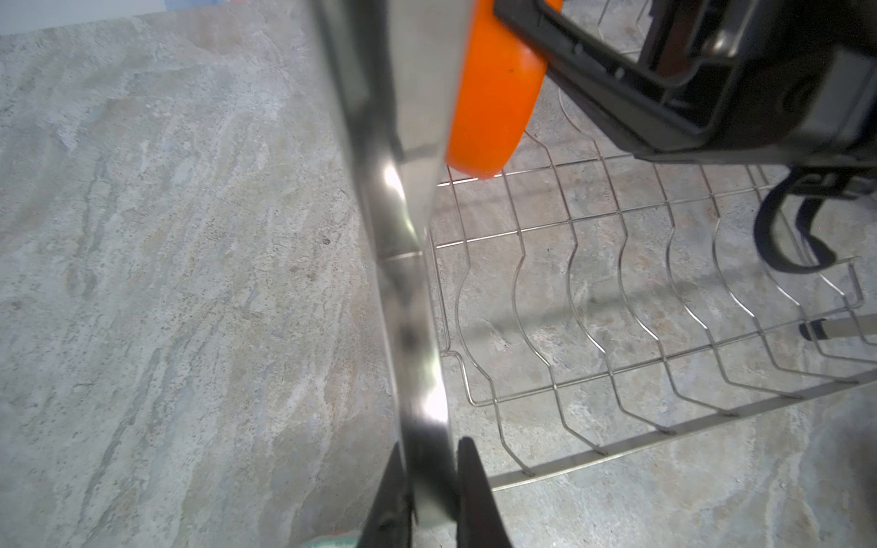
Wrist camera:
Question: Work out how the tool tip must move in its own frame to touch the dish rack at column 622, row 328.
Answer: 145 millimetres right, then 44 millimetres down, then 127 millimetres forward

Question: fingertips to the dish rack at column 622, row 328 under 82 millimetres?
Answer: no

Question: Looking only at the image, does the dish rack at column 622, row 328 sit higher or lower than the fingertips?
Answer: higher

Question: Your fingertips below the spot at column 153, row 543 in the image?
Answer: no

